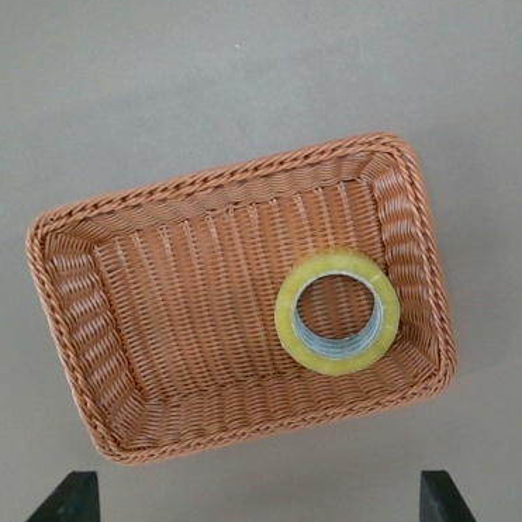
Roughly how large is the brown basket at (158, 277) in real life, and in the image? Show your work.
True span ≈ 34.8 cm
Opposite edges: (56, 345), (437, 256)
Span in the image = √((437 - 56)² + (345 - 256)²) = 391 px
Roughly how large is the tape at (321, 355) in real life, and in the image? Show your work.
True span ≈ 11.9 cm
Opposite edges: (336, 249), (336, 374)
Span in the image = 374 - 249 = 125 px
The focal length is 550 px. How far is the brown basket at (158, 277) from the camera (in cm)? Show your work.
Depth = focal length × true span / span in the image = 550 × 34.8 / 391 = 49.0 cm
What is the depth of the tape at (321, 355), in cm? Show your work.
Depth = focal length × true span / span in the image = 550 × 11.9 / 125 = 52.4 cm
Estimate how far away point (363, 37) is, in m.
0.502
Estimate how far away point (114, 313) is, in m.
0.538
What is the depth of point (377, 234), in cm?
53.3
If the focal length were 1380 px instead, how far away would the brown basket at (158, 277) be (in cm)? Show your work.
Depth = focal length × true span / span in the image = 1380 × 34.8 / 391 = 122.8 cm
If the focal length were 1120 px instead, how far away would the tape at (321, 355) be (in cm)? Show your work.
Depth = focal length × true span / span in the image = 1120 × 11.9 / 125 = 106.6 cm
